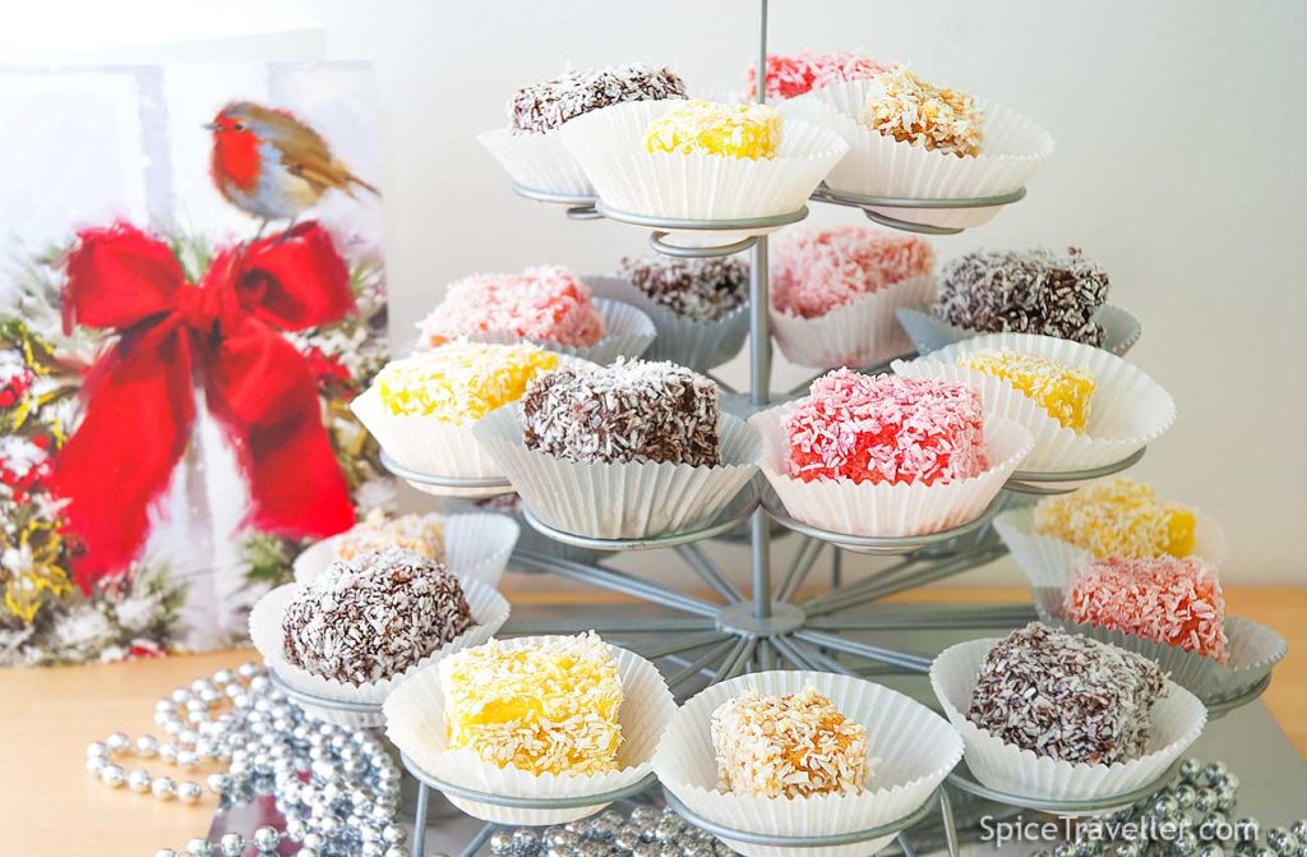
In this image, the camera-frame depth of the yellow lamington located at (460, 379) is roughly fifty-eight centimetres.
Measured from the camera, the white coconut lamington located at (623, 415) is fifty-three centimetres away.
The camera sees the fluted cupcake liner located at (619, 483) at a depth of fifty-three centimetres.
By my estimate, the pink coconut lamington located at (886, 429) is fifty-four centimetres from the camera.
